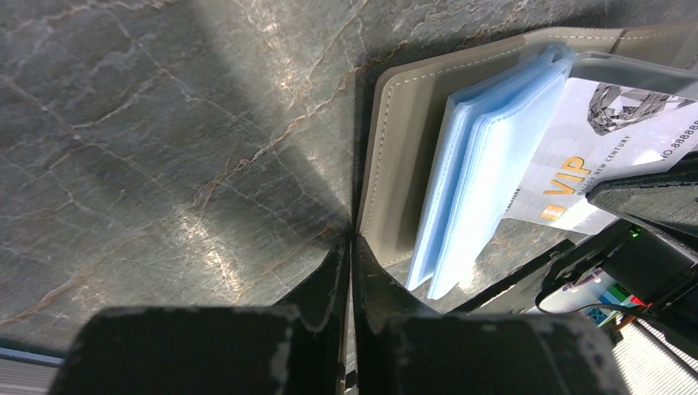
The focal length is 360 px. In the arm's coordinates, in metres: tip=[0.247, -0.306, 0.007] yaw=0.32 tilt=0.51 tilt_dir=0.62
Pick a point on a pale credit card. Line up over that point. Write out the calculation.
Pale credit card: pixel (621, 133)
Where the gripper would land: (347, 239)
Error right in the picture ≈ 0.103 m
Error up in the picture ≈ 0.041 m
Picture right, in the arm's axes = (cos(yaw), sin(yaw)) = (cos(0.32), sin(0.32)) = (0.949, 0.315)
Picture up, in the arm's axes = (-sin(yaw), cos(yaw)) = (-0.315, 0.949)
Move = error right * picture right + error up * picture up = 0.103 * (0.949, 0.315) + 0.041 * (-0.315, 0.949) = (0.085, 0.071) m
Target = tip + move = (0.247, -0.306) + (0.085, 0.071) = (0.332, -0.235) m
Distance to move = sqrt(0.085^2 + 0.071^2) = 0.111 m
Lined up before moving (within 0.02 m)? 0.111 >= 0.02, so no
